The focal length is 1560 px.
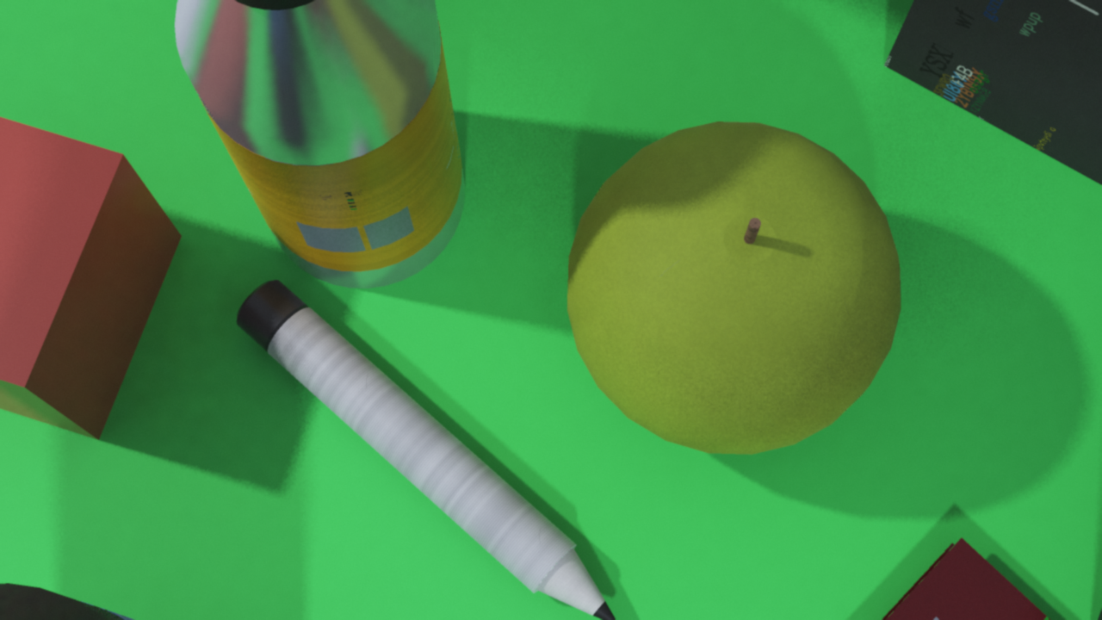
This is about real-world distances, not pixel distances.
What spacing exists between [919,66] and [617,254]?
12.2 centimetres

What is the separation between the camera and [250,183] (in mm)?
363

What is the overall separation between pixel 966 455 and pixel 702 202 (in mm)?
111

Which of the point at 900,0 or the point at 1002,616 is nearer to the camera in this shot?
the point at 1002,616

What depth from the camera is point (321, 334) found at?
1.304 ft

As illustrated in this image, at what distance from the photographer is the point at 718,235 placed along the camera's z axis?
1.123ft

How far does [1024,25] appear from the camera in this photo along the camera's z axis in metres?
0.378

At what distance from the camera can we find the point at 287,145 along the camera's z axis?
12.65 inches

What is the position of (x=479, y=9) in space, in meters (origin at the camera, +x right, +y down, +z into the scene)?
(-0.020, -0.084, 0.439)

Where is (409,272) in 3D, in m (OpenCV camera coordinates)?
(-0.037, -0.010, 0.414)

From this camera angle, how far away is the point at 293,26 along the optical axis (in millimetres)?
296

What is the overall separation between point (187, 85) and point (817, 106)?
174 millimetres

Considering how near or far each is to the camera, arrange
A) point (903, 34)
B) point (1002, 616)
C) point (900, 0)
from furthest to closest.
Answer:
point (900, 0) > point (903, 34) > point (1002, 616)

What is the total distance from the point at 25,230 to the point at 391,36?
10.7cm

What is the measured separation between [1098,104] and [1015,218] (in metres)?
0.042

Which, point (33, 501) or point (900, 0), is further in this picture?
point (900, 0)

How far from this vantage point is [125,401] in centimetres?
40.8

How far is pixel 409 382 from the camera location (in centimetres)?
40.9

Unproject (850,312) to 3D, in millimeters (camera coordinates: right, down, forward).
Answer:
(66, 0, 346)

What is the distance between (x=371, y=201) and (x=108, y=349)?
0.085 m

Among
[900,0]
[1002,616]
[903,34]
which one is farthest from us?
[900,0]

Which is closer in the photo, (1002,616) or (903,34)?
(1002,616)

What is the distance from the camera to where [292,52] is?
301mm
